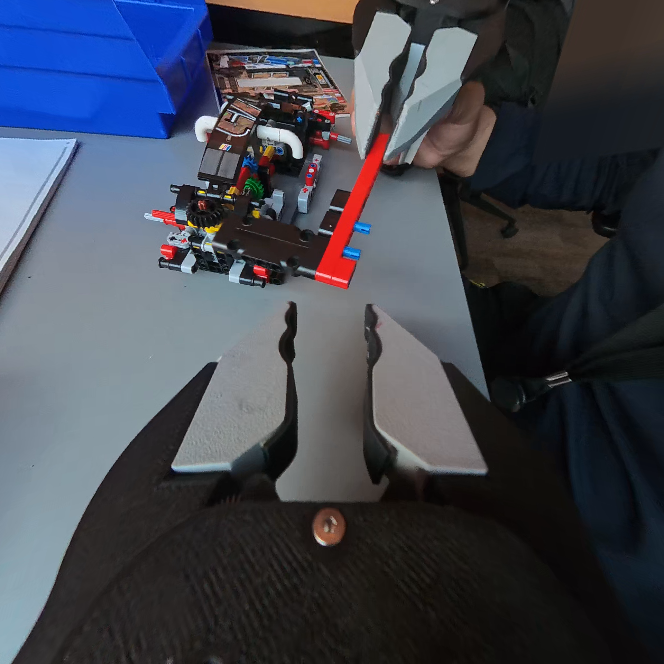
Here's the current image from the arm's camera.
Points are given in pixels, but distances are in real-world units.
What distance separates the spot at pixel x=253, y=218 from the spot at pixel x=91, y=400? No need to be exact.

14 centimeters

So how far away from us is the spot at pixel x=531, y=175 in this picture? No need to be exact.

30 centimeters

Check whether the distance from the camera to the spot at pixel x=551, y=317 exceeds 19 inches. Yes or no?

No

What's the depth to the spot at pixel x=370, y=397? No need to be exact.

8 centimeters

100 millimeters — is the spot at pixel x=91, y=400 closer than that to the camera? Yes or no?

No

